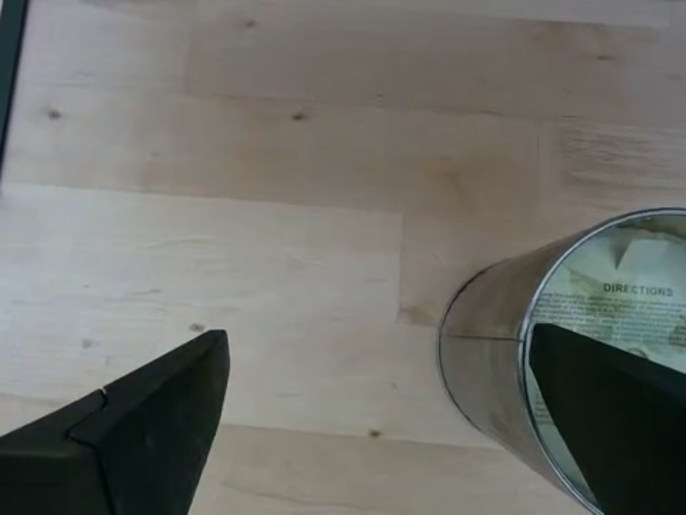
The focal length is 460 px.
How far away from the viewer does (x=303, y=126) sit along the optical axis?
207mm

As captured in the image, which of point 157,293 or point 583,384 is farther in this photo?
point 157,293

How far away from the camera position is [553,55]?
208mm

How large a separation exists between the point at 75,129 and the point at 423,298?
6.93 inches

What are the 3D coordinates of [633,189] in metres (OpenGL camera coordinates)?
(0.125, 0.029, -0.200)

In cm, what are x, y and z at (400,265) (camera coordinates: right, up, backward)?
(2.5, -0.3, -19.8)

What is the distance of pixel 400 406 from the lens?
191mm

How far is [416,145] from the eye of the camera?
204 millimetres

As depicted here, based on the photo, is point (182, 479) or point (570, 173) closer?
point (182, 479)

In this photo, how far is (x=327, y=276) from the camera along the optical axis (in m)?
0.198

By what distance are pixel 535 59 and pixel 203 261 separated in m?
0.172

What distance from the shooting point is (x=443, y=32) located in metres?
0.211

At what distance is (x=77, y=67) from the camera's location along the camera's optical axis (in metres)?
0.214

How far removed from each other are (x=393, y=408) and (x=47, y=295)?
0.521ft

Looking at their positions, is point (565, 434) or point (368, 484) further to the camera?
point (368, 484)

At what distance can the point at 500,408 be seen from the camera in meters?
0.127

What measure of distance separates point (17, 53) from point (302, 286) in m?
0.178
